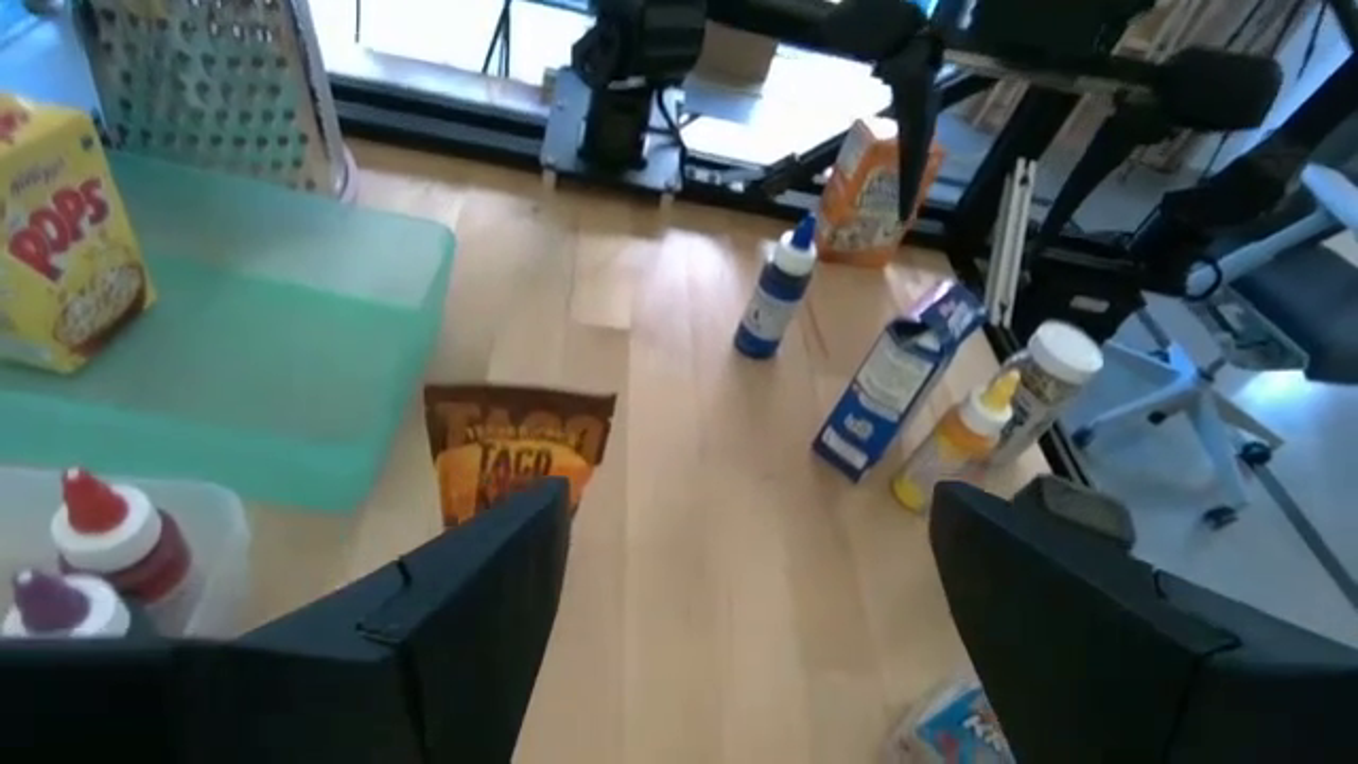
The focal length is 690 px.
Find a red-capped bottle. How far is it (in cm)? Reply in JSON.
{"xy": [119, 537], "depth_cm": 23.1}
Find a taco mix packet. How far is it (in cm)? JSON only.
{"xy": [516, 436], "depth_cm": 30.3}
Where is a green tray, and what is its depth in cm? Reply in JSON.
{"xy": [247, 391], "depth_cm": 39.2}
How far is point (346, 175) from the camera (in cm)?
53.2
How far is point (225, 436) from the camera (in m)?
0.30
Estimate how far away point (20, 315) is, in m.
0.34
